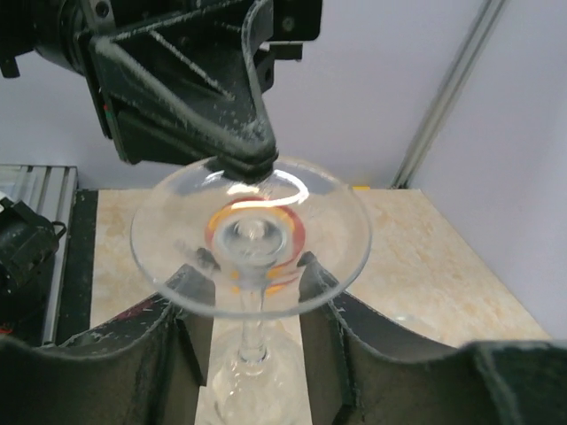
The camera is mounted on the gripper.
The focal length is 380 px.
point (389, 208) camera depth = 833 millimetres.
point (186, 65) z distance from camera = 152 millimetres.
farther from viewpoint point (34, 175) vs point (394, 130) = Point (394, 130).
